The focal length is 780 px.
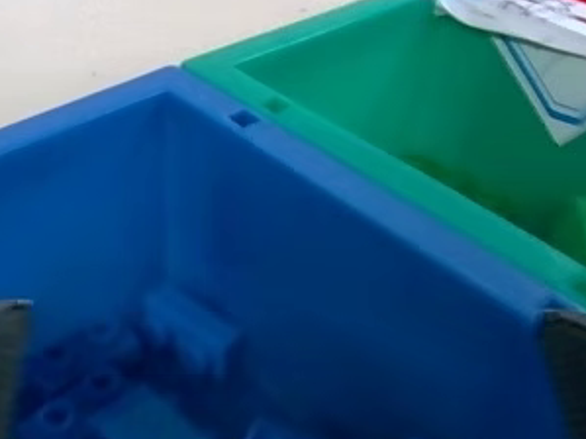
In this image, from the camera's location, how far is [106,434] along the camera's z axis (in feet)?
0.622

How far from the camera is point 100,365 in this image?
0.212 m

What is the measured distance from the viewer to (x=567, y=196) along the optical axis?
0.271m

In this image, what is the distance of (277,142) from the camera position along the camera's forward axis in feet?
0.613

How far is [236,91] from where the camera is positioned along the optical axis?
20.4 centimetres

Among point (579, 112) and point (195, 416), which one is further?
point (579, 112)

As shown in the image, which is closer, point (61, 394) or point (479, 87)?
point (61, 394)

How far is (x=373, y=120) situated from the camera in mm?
270

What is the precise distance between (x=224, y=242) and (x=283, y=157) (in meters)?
0.037

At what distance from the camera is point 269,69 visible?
22.5 centimetres

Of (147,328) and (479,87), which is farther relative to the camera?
(479,87)

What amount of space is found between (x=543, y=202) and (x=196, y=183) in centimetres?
13.3

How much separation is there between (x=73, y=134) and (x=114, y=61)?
211 millimetres

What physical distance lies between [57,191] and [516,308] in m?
0.112

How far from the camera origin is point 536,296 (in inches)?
5.96

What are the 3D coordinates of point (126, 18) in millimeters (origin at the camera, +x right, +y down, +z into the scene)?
(-92, -110, 427)

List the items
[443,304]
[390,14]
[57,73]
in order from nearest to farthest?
[443,304] < [390,14] < [57,73]

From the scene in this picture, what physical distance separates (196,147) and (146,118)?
15mm

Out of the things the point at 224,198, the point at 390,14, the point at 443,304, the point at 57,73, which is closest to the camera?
the point at 443,304

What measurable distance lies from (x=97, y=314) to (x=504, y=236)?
0.117 metres

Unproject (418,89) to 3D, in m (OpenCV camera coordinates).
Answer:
(0.043, -0.044, 0.275)

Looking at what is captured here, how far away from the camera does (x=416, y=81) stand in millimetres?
273

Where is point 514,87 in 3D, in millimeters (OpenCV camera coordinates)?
(73, -44, 268)
